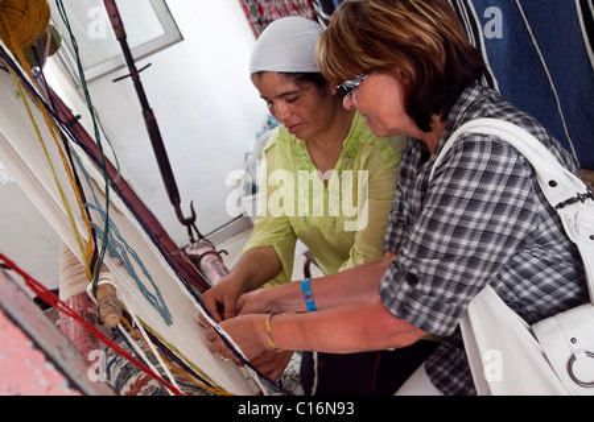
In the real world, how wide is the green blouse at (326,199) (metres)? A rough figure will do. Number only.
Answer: 0.5
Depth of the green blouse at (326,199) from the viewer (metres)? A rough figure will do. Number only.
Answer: 1.6
